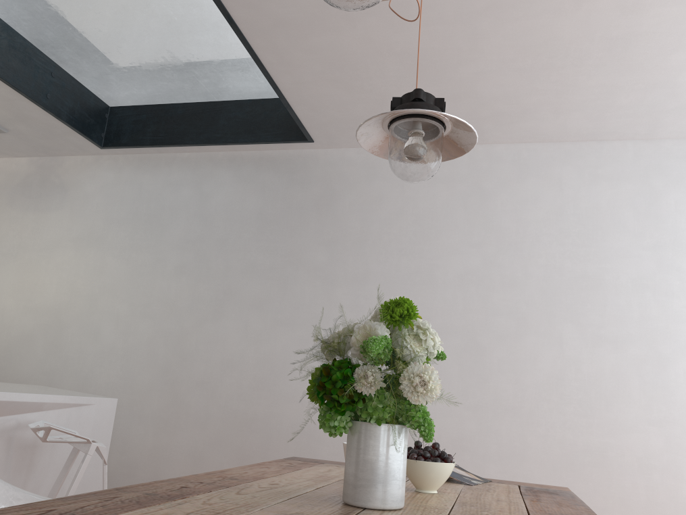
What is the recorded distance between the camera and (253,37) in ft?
8.87

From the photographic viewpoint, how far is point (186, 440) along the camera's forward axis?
3539 millimetres

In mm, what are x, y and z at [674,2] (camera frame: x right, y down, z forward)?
(1251, -961, 2257)

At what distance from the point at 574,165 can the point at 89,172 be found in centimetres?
321

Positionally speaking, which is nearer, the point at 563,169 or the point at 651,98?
the point at 651,98

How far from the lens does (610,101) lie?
9.77 feet

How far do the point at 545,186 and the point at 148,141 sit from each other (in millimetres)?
2545

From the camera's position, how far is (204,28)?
10.4 feet

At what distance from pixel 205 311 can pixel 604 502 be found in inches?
95.9

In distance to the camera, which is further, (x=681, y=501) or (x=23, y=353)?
(x=23, y=353)

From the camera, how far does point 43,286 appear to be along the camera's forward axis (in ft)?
13.4

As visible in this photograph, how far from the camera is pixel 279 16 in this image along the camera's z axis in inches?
100.0

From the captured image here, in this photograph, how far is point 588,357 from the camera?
123 inches

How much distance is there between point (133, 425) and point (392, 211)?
204 centimetres

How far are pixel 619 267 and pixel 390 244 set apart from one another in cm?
125

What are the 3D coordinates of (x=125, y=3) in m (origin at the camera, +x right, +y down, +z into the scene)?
(-1.10, -1.28, 3.02)

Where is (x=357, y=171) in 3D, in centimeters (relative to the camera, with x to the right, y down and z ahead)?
(9, -53, 371)

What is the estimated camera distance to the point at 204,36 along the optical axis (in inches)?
128

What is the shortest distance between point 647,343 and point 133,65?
10.8 ft

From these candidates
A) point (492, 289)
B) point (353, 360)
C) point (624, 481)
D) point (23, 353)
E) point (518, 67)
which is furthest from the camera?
point (23, 353)

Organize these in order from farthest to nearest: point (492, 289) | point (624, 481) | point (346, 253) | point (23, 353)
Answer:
point (23, 353)
point (346, 253)
point (492, 289)
point (624, 481)

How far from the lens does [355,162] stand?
12.2 feet
